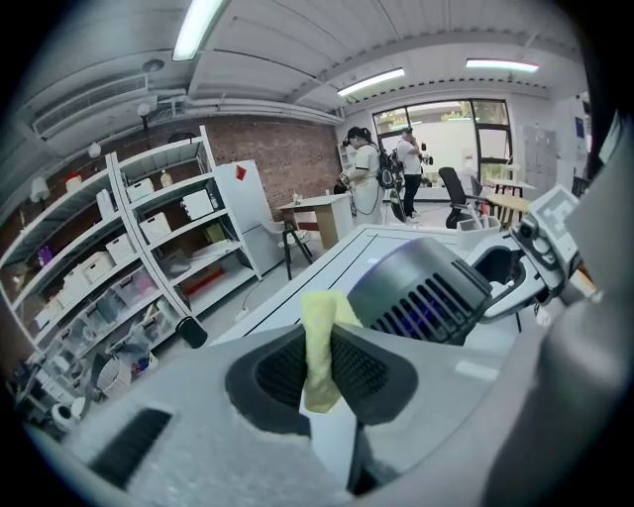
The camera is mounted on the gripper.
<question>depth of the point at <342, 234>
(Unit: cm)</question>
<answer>217.7</answer>
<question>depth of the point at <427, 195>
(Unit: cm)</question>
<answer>333.3</answer>
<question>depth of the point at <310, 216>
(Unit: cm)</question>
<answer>227.9</answer>
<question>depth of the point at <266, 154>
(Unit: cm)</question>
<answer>245.7</answer>
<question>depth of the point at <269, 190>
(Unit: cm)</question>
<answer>262.8</answer>
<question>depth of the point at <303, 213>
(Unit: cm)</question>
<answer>234.7</answer>
